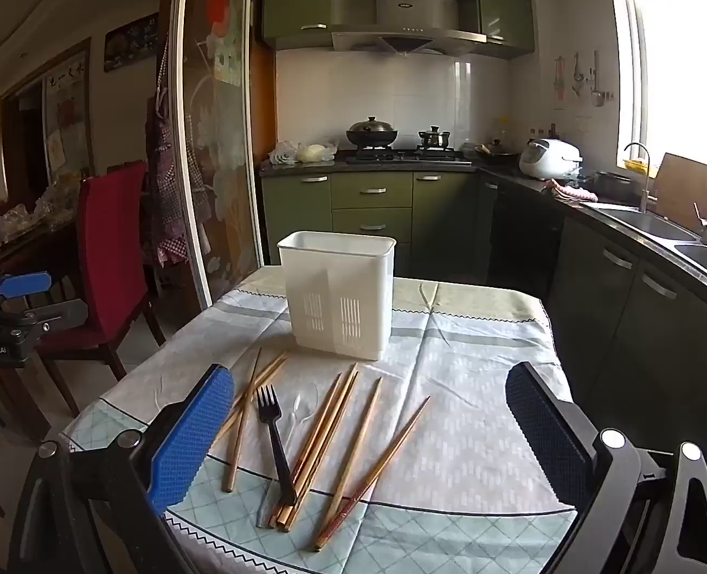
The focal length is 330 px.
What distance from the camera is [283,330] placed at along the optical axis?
52.5cm

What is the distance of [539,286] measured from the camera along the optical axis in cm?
123.3

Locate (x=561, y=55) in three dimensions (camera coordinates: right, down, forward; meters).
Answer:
(1.264, -1.415, 1.376)

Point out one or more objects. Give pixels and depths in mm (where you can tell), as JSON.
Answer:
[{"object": "red chair", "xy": [108, 256], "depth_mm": 942}, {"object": "black plastic fork", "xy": [276, 439], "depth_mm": 326}, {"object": "clear plastic spoon", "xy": [304, 409]}, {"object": "white slotted utensil holder", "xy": [338, 294], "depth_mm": 417}, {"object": "table", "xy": [476, 407], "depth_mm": 361}]

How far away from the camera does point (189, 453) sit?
3.06 inches

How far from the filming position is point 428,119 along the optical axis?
7.038 feet

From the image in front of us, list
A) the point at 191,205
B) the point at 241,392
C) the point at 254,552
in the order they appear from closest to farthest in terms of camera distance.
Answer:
the point at 254,552, the point at 241,392, the point at 191,205

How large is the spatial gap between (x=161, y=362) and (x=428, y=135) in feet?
6.48

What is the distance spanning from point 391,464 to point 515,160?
206.5 cm

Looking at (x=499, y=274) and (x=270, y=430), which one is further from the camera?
(x=499, y=274)

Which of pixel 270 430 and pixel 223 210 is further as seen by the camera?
pixel 223 210

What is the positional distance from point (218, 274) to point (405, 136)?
1653 mm

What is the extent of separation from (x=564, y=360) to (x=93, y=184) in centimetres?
169.7

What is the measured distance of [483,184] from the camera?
5.654 ft

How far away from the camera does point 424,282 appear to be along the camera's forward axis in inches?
25.92

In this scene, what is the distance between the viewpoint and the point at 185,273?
149.4 cm

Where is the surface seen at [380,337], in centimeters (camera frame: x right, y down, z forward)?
(3.5, 6.6, 43.0)

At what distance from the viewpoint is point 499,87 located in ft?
6.60
